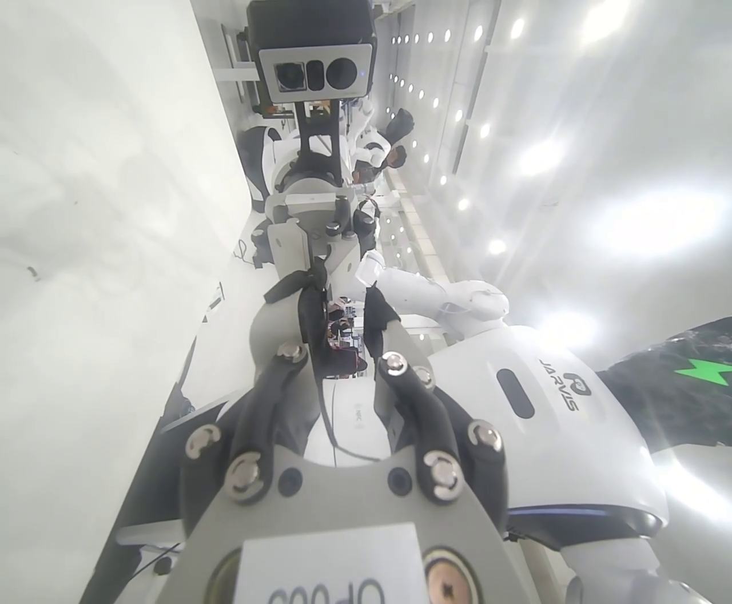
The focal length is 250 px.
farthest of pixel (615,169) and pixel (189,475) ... Pixel (615,169).
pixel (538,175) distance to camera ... 12.3 ft.
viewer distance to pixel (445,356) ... 1.5 ft.
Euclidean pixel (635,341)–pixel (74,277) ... 14.5 ft.
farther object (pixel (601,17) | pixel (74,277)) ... Pixel (601,17).
